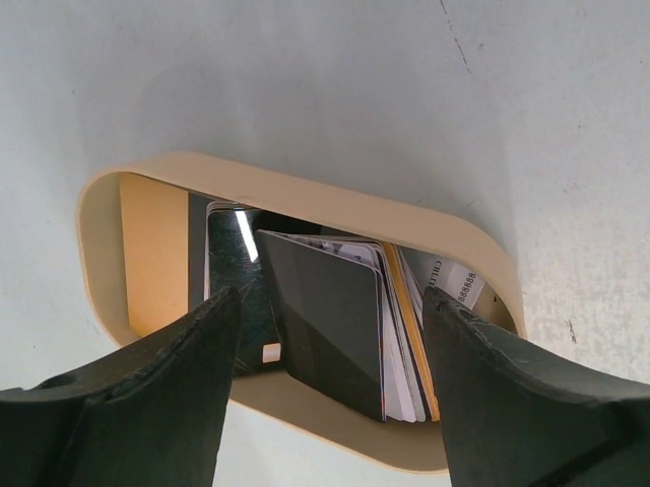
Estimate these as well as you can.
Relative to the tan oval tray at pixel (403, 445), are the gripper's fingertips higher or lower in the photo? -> Higher
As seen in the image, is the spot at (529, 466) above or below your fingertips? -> Below
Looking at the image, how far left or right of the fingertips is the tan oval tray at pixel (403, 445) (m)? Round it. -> Right: 0.03 meters
